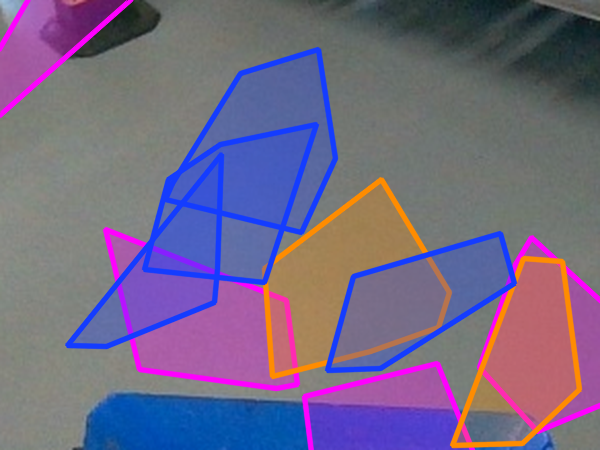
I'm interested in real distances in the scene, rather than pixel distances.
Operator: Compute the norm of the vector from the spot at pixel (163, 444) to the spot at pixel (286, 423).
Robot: 1.1 cm
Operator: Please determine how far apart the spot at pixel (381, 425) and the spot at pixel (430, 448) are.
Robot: 0.5 cm
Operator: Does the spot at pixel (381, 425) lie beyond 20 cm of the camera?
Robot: No
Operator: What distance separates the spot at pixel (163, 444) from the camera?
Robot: 7.0 cm
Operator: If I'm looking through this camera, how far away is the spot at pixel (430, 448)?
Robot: 7.1 cm
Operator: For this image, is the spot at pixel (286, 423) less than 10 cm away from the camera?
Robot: Yes
